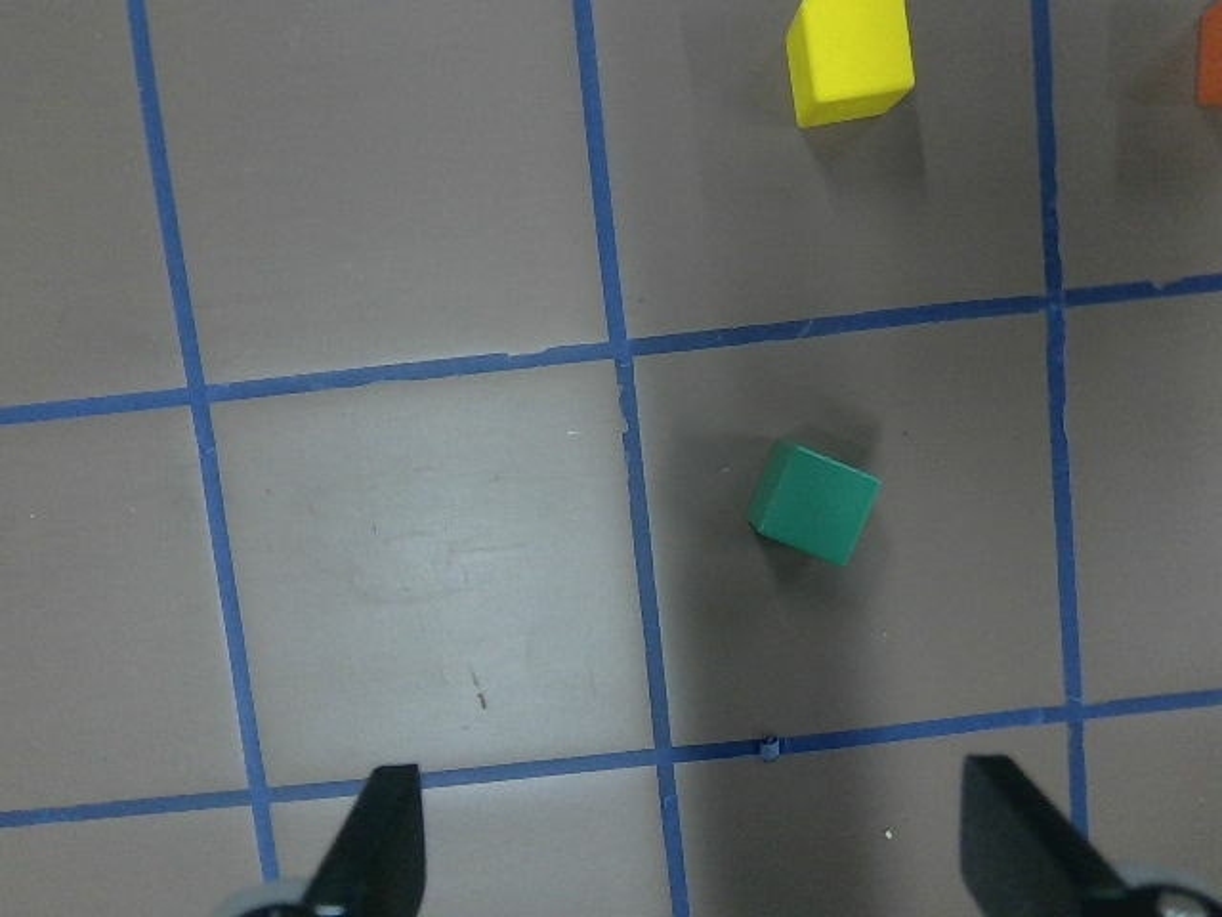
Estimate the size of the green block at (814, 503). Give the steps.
True span ≈ 5.7 cm
Opposite edges: (761, 482), (864, 523)
Span in pixels = √((864 - 761)² + (523 - 482)²) = 111 px
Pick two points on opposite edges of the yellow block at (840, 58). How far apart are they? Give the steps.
True span ≈ 6.0 cm
Opposite edges: (788, 65), (910, 50)
Span in pixels = √((910 - 788)² + (65 - 50)²) = 123 px
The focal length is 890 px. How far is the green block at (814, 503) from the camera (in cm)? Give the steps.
Depth = focal length × true span / span in pixels = 890 × 5.7 / 111 = 45.7 cm
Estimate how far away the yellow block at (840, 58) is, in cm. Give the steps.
Depth = focal length × true span / span in pixels = 890 × 6.0 / 123 = 43.4 cm
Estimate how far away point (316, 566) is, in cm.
50.6
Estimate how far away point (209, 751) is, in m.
0.52
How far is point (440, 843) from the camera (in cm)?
52.4
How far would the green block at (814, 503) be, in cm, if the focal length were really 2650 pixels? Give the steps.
Depth = focal length × true span / span in pixels = 2650 × 5.7 / 111 = 136.1 cm
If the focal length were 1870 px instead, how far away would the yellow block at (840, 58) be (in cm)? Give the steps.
Depth = focal length × true span / span in pixels = 1870 × 6.0 / 123 = 91.2 cm
